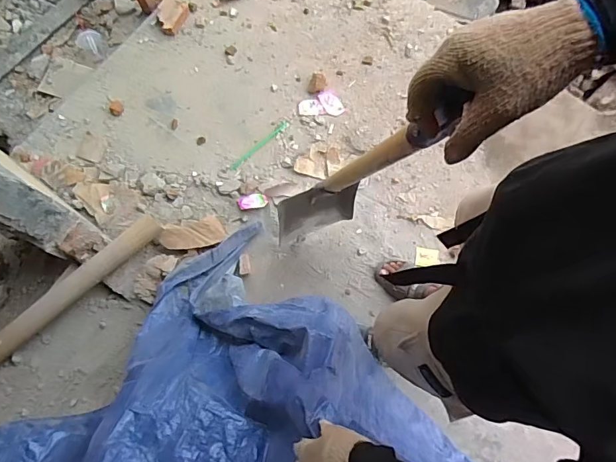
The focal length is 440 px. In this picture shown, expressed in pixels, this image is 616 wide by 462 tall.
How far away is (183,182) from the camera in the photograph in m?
1.458

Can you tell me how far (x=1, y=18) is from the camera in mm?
1653

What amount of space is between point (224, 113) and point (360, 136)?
488mm

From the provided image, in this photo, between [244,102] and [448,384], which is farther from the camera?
[244,102]

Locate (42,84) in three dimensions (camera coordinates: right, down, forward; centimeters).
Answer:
(-101.8, -56.2, 163.5)

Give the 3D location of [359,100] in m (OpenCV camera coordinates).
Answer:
(0.186, -0.472, 1.617)

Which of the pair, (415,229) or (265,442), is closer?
(265,442)

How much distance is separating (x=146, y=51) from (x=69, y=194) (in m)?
0.588

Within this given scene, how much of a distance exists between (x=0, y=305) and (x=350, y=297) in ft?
3.892

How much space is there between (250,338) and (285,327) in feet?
0.440

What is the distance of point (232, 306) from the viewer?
3.699 feet

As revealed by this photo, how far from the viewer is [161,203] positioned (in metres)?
1.426

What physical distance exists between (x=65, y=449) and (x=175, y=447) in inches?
12.86

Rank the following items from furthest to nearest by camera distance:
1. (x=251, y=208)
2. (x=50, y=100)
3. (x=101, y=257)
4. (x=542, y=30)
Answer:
(x=50, y=100) → (x=251, y=208) → (x=101, y=257) → (x=542, y=30)

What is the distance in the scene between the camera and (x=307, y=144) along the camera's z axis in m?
1.538

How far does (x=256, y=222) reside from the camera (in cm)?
144.1

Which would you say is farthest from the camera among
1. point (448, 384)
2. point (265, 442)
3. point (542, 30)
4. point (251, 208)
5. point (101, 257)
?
point (251, 208)

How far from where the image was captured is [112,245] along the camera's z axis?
1.279 meters

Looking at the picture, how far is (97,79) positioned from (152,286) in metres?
0.778

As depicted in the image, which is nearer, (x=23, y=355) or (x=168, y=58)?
(x=23, y=355)

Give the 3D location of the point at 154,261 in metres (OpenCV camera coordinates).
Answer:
(-0.478, 0.094, 1.330)

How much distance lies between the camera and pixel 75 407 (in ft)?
4.176

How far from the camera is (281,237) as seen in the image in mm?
1352
